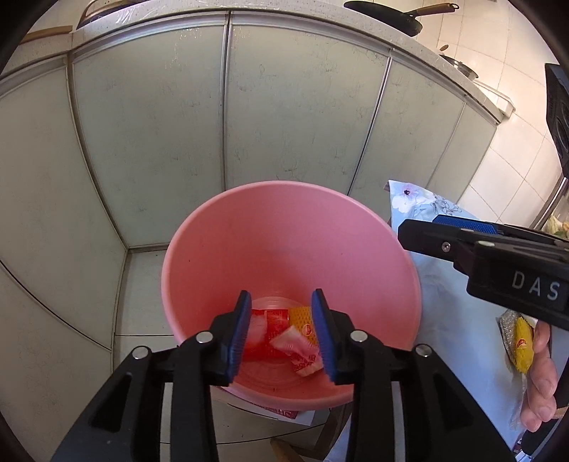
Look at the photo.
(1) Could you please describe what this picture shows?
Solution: The picture shows black gripper jaws in front of a pink tub holding a few red and yellow items, set on the floor of a kitchen beside pale cabinets.
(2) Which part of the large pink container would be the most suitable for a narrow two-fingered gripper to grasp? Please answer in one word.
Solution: Rim
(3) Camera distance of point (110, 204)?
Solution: 49.3 centimetres
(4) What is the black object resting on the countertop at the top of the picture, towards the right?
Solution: It is a frying pan.
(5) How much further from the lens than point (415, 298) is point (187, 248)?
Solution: 2.4 centimetres
